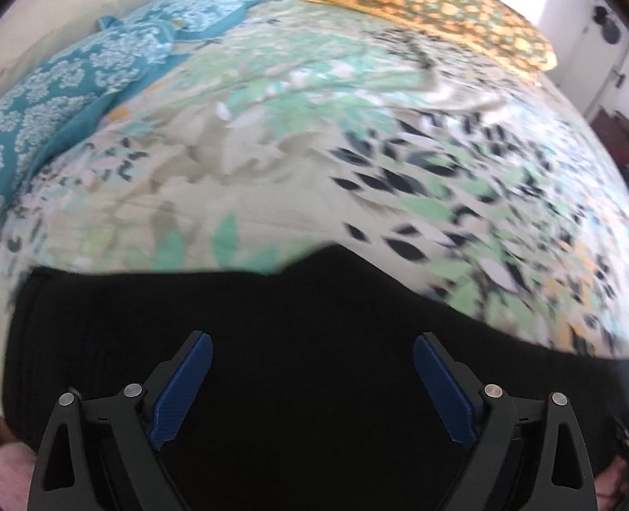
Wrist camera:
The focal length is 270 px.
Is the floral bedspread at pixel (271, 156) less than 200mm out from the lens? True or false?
false
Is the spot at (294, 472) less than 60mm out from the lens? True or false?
false
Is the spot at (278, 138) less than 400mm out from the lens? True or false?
true
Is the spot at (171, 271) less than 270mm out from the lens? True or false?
true
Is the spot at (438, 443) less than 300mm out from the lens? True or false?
true
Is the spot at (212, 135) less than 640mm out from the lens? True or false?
true
